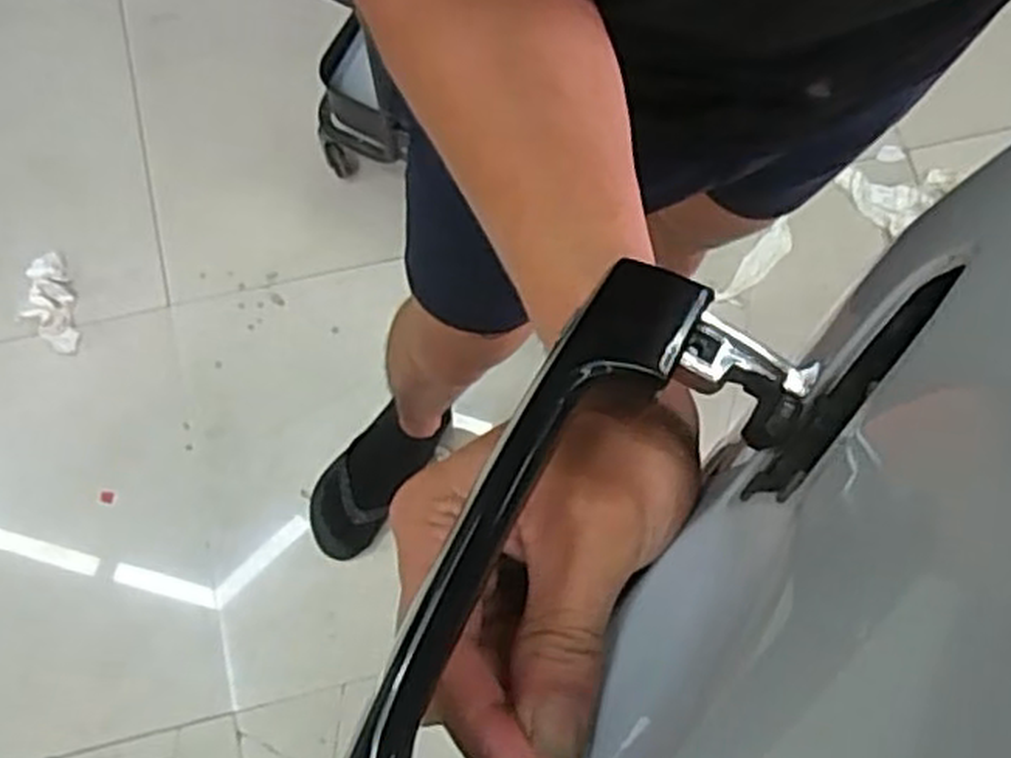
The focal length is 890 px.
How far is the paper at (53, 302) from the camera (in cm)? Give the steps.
Edge pixels: (50, 250), (59, 354)
Physical size ≈ 15.4 cm
Apparent size = √((59 - 50)² + (354 - 250)²) = 104 px
Distance = focal length · physical size / apparent size = 890 · 15.4 / 104 = 131.8 cm
